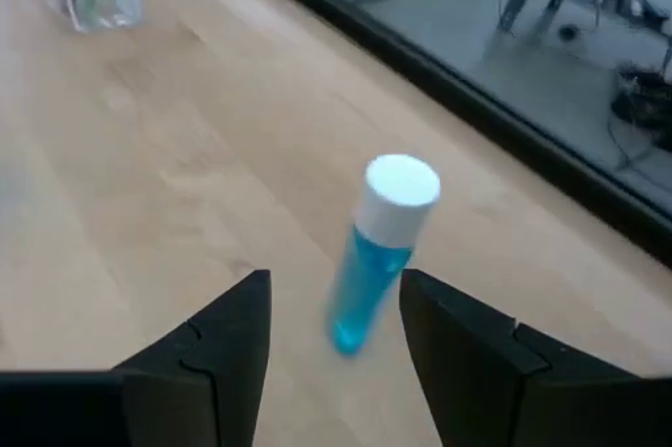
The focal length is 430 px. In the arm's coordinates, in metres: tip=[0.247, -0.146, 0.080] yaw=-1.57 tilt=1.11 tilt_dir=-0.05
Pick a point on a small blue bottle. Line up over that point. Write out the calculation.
Small blue bottle: at (378, 249)
Going straight down, the gripper lands at: (300, 397)
Error right in the image ≈ 0.017 m
Error up in the image ≈ 0.023 m
Image right, in the arm's axes = (cos(yaw), sin(yaw)) = (cos(-1.57), sin(-1.57)) = (0.001, -1.000)
Image up, in the arm's axes = (-sin(yaw), cos(yaw)) = (1.000, 0.001)
Move = error right × image right + error up × image up = 0.017 × (0.001, -1.000) + 0.023 × (1.000, 0.001) = (0.023, -0.017) m
New position = tip + move = (0.247, -0.146) + (0.023, -0.017) = (0.270, -0.163) m
Length of the move = √(0.023² + (-0.017)²) = 0.029 m
Lined up to begin with (within 0.02 m)? 0.029 ≥ 0.02, so no
